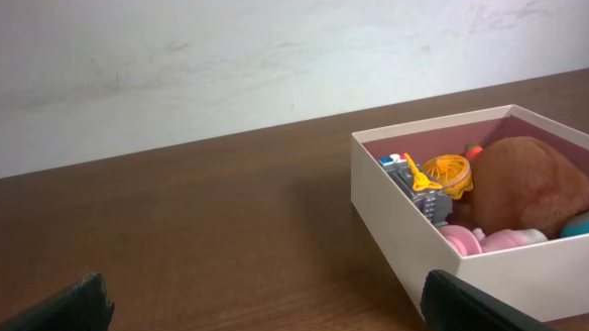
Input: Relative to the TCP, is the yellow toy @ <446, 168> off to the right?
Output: Yes.
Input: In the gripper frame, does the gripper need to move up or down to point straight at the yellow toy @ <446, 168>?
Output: down
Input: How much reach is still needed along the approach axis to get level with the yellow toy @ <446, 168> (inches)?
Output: 9.0
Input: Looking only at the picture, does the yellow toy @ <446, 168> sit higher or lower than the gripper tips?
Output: Higher.
